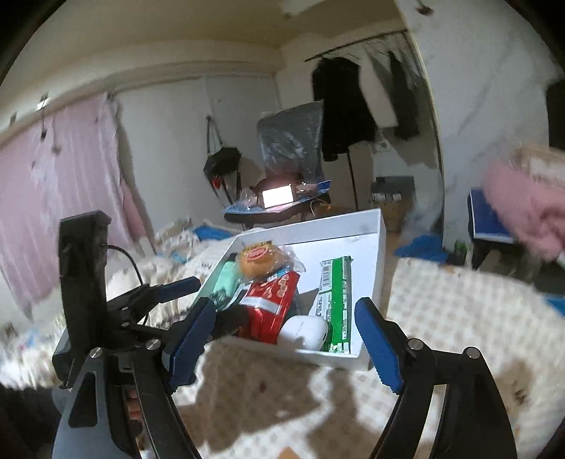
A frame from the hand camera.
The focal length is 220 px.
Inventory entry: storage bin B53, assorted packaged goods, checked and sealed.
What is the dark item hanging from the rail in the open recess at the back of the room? It appears to be a dark garment.
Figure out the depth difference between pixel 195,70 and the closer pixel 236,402 1067mm
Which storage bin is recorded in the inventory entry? Storage bin B53.
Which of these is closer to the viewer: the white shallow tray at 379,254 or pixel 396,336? Pixel 396,336
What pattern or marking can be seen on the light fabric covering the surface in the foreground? The light fabric is scattered with small, dark spots.
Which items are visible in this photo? A white box, packaged goods, hanging clothes, a pink curtain, a black bag and gripper parts.
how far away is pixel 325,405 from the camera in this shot 136mm
